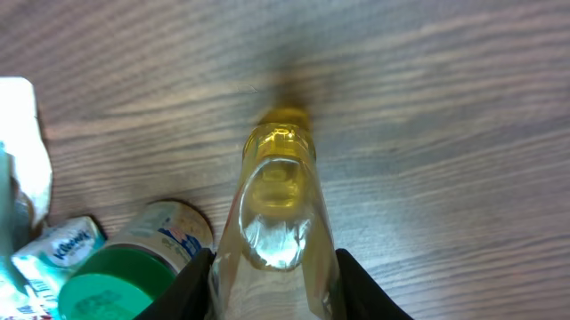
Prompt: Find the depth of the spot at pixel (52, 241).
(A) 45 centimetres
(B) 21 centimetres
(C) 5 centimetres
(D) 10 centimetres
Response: (B) 21 centimetres

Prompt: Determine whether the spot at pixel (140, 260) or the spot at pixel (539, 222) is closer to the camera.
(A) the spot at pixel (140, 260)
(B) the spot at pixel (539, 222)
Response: (A) the spot at pixel (140, 260)

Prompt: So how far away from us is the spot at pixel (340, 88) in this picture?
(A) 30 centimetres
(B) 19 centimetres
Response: (B) 19 centimetres

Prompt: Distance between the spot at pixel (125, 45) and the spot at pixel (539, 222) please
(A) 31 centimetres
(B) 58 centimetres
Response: (A) 31 centimetres

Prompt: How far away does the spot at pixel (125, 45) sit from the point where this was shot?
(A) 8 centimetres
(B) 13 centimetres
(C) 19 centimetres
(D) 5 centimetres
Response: (C) 19 centimetres

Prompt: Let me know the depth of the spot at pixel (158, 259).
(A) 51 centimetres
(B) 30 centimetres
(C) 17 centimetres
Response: (C) 17 centimetres

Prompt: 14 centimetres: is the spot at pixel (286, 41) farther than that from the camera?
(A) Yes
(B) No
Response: (A) Yes

